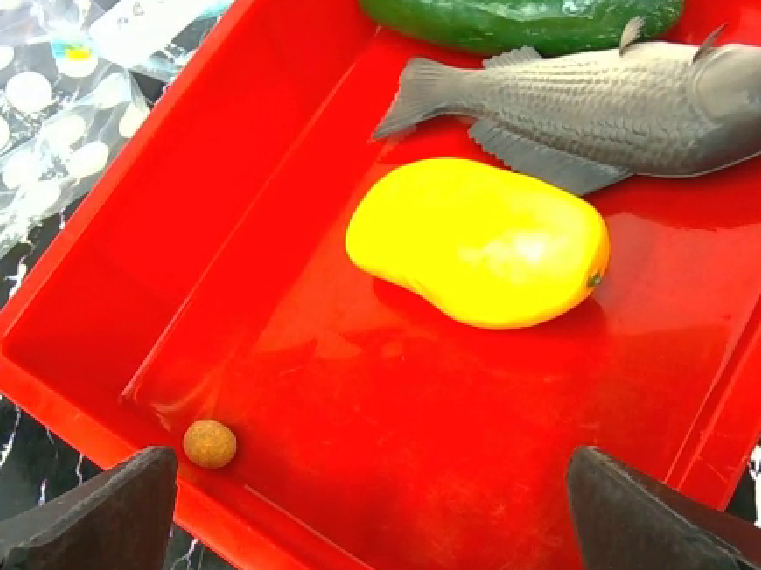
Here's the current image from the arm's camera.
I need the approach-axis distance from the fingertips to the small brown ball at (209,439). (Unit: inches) ~3.8 in
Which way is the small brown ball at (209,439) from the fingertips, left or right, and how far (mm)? left 75 mm
